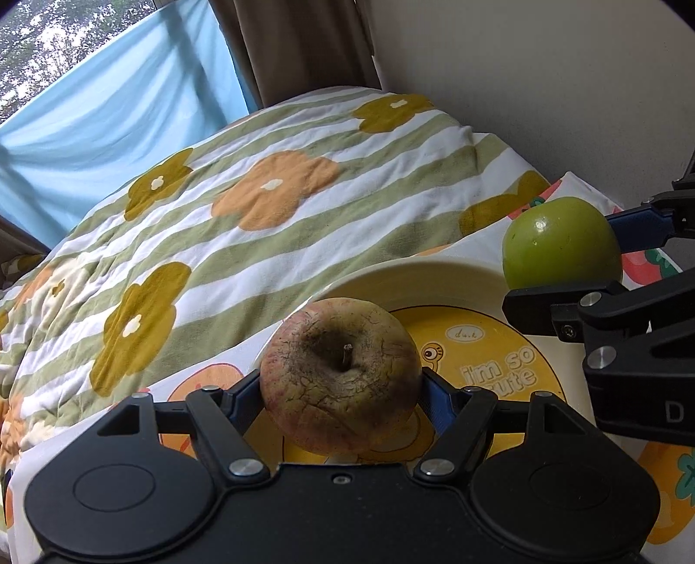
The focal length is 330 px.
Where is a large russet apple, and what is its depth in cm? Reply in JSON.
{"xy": [341, 371], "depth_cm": 12.1}
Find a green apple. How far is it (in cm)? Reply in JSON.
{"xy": [560, 239], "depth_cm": 9.6}
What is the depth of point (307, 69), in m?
1.026
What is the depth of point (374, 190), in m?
0.584
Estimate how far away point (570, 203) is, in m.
0.100
